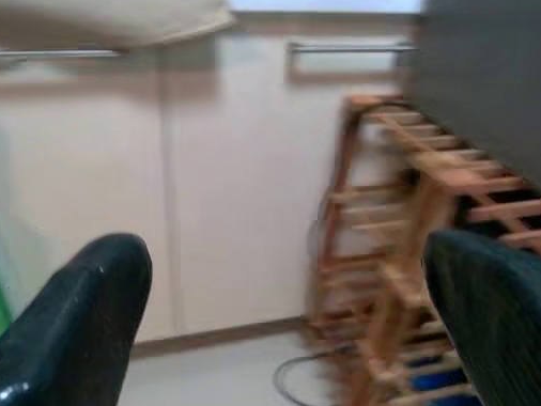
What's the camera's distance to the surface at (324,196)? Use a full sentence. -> The depth of the surface at (324,196) is 796 millimetres.
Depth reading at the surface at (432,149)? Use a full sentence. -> Seen from the camera, the surface at (432,149) lies at a depth of 619 millimetres.
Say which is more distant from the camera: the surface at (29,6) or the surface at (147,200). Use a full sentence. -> Of the surface at (29,6) and the surface at (147,200), the more distant from the viewpoint is the surface at (147,200).
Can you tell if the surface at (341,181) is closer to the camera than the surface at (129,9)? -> no
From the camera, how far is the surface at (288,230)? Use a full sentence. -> The surface at (288,230) is at a depth of 818 millimetres.
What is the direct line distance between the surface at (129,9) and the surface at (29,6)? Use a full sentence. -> The surface at (129,9) and the surface at (29,6) sit about 115 millimetres from each other.
